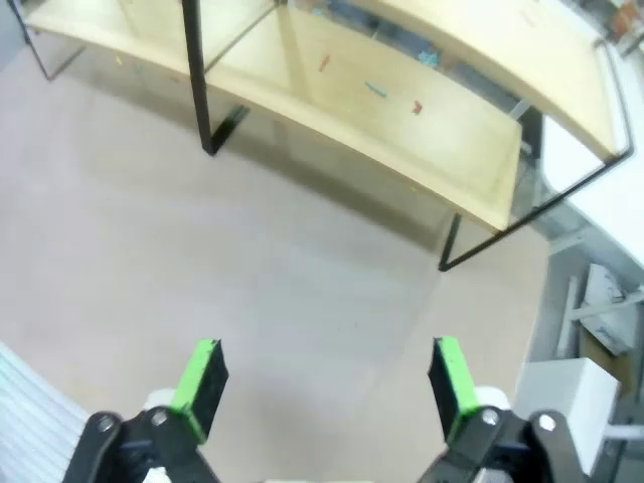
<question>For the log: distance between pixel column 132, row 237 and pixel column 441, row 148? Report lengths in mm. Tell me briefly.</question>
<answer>Around 432 mm, point to point.</answer>
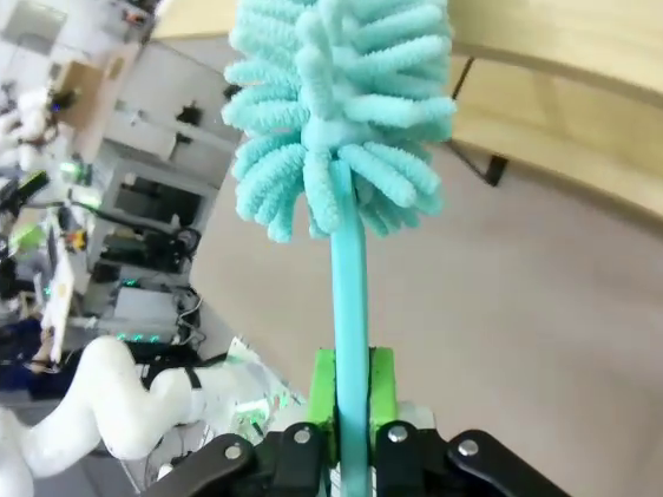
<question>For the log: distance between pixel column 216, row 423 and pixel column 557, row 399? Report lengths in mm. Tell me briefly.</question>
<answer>Around 702 mm, point to point.</answer>
